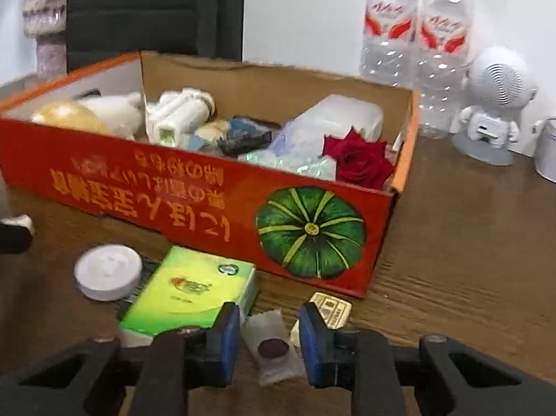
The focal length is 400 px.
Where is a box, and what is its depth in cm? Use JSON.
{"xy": [204, 202], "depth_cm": 22.4}
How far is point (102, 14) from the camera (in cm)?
47.6
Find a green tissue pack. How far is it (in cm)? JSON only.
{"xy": [189, 287], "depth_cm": 19.6}
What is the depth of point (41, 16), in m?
0.511
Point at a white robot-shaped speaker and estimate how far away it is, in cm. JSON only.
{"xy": [498, 85], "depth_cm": 37.1}
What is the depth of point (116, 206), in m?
0.257
